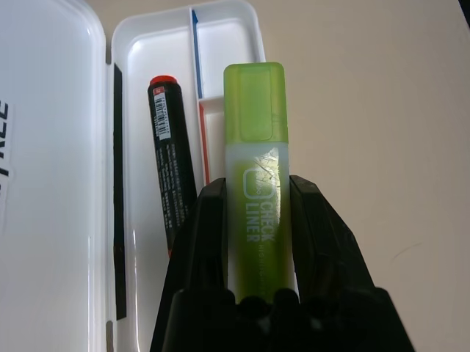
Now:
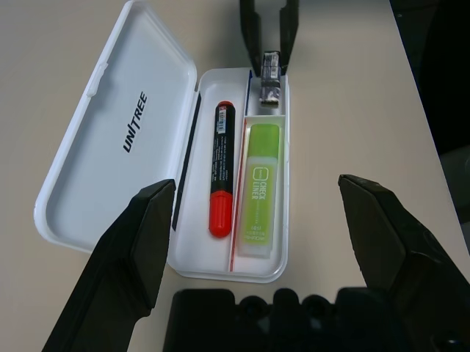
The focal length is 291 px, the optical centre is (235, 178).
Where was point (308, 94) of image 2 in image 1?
[291, 39]
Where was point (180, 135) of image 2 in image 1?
[97, 151]
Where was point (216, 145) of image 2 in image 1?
[160, 162]
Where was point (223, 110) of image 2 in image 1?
[160, 94]
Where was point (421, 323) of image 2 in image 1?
on the gripper
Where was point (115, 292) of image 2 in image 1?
on the gripper
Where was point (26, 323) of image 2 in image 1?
out of view
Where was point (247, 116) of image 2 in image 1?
[201, 98]
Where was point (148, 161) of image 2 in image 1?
[45, 226]
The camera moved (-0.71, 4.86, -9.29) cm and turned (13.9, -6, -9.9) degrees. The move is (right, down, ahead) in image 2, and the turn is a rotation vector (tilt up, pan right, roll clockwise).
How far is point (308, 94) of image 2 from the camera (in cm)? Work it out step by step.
Same point in image 1: (291, 39)
Lens distortion: small
With the camera's turn undone = (291, 39) rotated by (-13.9, 6, 9.9) degrees = (334, 129)
Disparity in y = 129 − 94 = 35 px
Pixels from centre = 129 − 178 = -49 px
Depth = (focal length × move down − pixels from centre × move ahead) / disparity = (291 × 4.86 − (-49) × (-9.29)) / 35 = (1414.26 − 455.21) / 35 = 959.05 / 35 = 27.4 cm
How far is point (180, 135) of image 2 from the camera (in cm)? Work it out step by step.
Same point in image 1: (97, 151)
Lens distortion: small
With the camera's turn undone = (97, 151) rotated by (-13.9, 6, 9.9) degrees = (133, 201)
Disparity in y = 201 − 135 = 66 px
Pixels from centre = 201 − 178 = 23 px
Depth = (focal length × move down − pixels from centre × move ahead) / disparity = (291 × 4.86 − 23 × (-9.29)) / 66 = (1414.26 − (-213.67)) / 66 = 1627.93 / 66 = 24.7 cm
